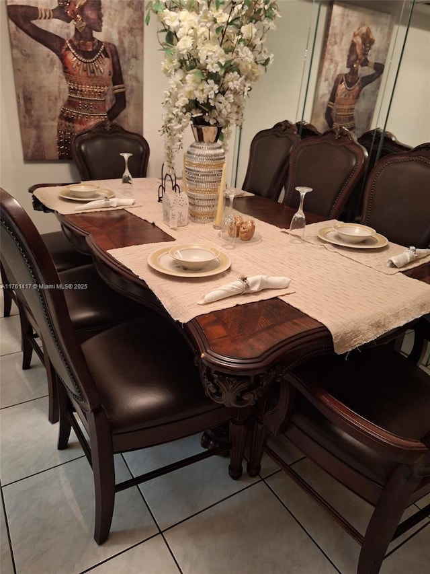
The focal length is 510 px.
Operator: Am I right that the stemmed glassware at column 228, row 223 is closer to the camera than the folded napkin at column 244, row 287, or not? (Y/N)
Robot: N
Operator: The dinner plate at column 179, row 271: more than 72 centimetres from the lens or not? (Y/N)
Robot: Y
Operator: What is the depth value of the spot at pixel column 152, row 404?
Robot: approx. 150 centimetres
